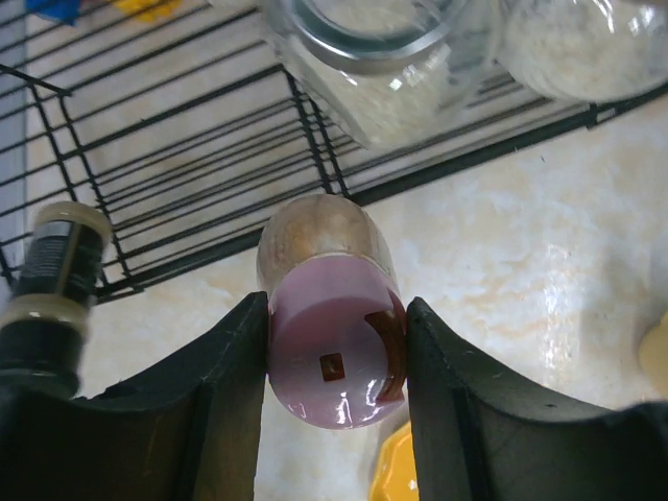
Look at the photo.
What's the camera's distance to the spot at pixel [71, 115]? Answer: 419 millimetres
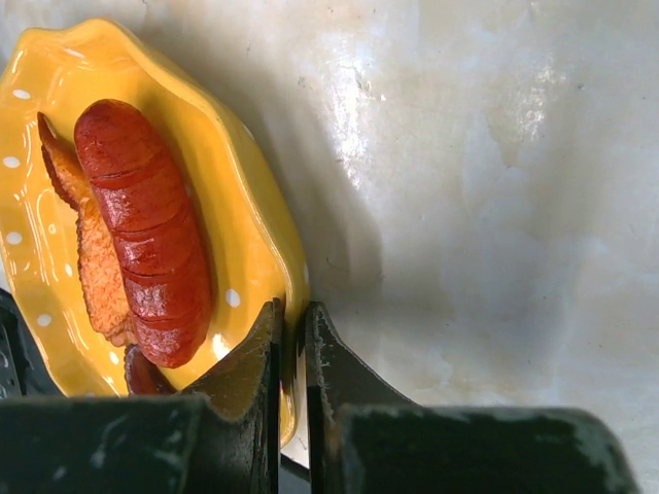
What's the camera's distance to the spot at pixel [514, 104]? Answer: 103 millimetres
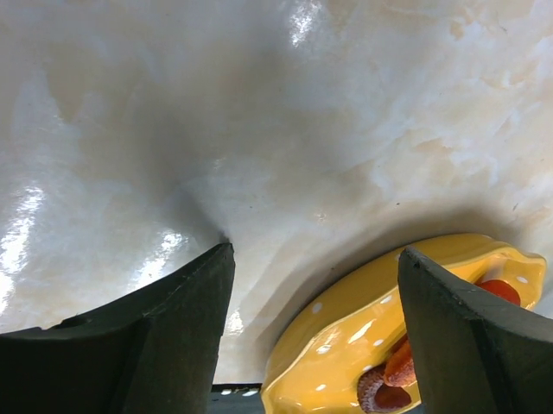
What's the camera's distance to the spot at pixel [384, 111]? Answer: 131 millimetres
